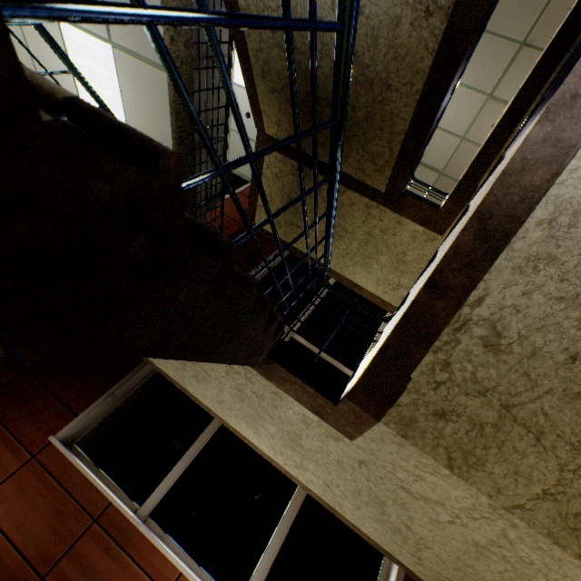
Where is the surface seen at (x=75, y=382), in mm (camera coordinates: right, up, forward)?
(-2767, -1188, 3744)

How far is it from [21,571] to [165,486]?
1267mm

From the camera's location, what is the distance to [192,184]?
2.17 ft

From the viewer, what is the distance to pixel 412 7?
7.66 ft

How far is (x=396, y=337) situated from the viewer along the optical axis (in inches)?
68.1

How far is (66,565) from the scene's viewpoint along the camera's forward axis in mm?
2721

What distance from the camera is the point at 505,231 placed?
4.89 feet

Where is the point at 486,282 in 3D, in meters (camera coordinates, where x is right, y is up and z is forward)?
(1.04, 0.04, 1.55)

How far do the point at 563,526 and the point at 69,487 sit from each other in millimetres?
4176

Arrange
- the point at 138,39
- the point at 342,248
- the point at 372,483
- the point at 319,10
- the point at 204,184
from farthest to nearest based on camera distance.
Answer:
the point at 342,248, the point at 204,184, the point at 138,39, the point at 319,10, the point at 372,483

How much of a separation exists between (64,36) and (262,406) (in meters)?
5.30

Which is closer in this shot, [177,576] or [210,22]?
[210,22]

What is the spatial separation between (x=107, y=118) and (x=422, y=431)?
2.02m

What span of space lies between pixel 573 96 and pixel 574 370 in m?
1.31

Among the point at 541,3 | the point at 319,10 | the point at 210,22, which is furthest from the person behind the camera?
the point at 541,3

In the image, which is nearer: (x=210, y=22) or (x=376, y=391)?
(x=210, y=22)

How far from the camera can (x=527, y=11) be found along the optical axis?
6062mm

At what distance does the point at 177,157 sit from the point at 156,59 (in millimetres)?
3890

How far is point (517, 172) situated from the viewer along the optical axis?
144cm

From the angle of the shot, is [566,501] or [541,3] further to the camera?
[541,3]

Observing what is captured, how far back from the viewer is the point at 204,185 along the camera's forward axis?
5.08m

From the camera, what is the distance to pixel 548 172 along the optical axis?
140 cm

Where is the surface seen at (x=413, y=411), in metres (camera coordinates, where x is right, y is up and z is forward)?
(0.74, -0.73, 1.75)
